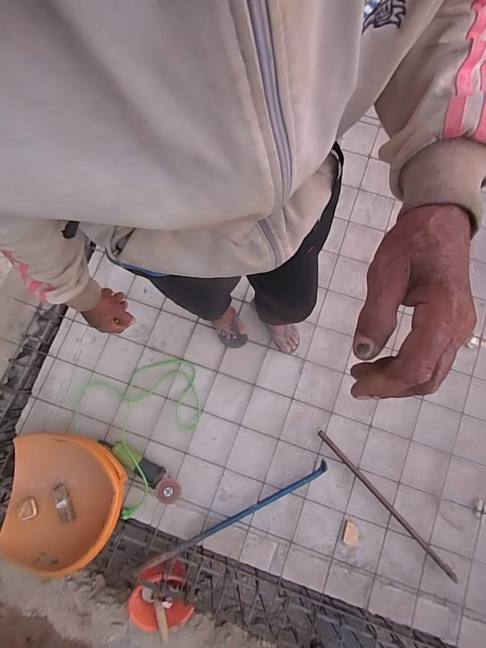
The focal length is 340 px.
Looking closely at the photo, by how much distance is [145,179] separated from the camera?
214mm

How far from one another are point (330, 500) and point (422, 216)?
1.253 meters

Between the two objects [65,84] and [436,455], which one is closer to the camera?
[65,84]

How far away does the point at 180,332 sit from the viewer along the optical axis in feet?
4.510

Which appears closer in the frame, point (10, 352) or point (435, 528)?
point (435, 528)

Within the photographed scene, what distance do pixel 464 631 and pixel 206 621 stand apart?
96.5 centimetres

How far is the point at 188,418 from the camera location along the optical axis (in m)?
1.295

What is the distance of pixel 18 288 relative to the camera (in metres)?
1.406

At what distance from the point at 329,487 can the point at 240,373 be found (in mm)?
523

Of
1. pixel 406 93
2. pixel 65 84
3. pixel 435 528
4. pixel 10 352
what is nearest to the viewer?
pixel 65 84

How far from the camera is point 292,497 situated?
125.1 cm

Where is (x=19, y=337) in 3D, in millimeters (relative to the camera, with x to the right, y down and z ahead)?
(-943, 58, 1453)

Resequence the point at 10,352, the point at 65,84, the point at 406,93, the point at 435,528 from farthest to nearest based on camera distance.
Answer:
the point at 10,352, the point at 435,528, the point at 406,93, the point at 65,84

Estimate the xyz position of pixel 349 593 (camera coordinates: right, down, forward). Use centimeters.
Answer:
(36.7, 92.8, 118.4)

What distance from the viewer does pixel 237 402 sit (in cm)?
131.4

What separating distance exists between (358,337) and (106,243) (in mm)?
341

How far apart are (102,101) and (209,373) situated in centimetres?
121.3

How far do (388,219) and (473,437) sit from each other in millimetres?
903

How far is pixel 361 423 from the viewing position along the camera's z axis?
128.2 cm

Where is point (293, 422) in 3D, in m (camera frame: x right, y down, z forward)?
(0.189, 0.370, 1.288)

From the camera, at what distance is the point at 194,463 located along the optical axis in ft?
4.133

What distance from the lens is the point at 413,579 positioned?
1213 mm

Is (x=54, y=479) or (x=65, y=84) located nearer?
(x=65, y=84)
